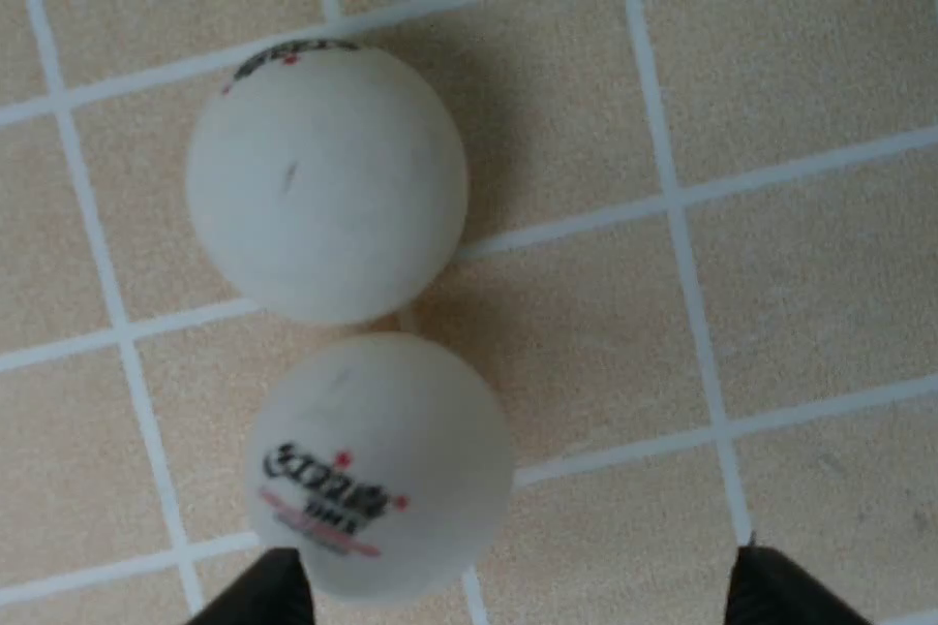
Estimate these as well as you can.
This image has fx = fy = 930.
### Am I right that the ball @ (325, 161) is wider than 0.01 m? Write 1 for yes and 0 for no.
1

